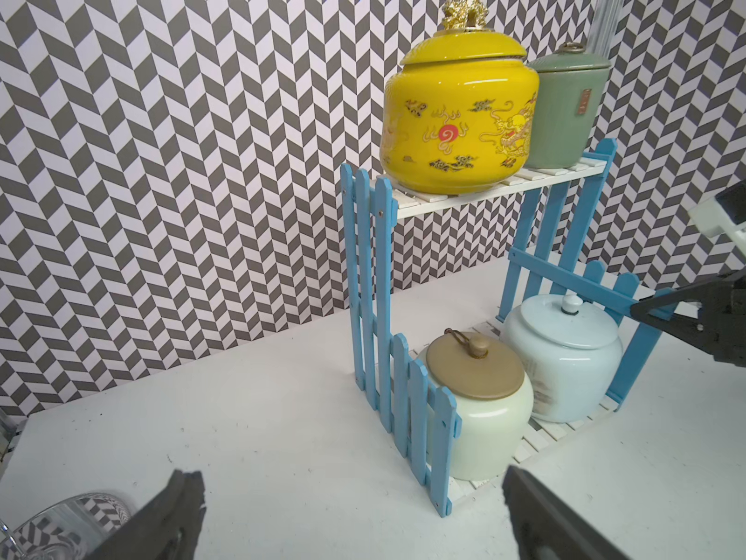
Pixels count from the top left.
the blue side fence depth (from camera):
289 mm
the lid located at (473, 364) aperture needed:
66 mm
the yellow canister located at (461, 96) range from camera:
225 mm
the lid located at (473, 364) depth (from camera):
333 mm
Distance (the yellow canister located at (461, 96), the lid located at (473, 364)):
236 mm
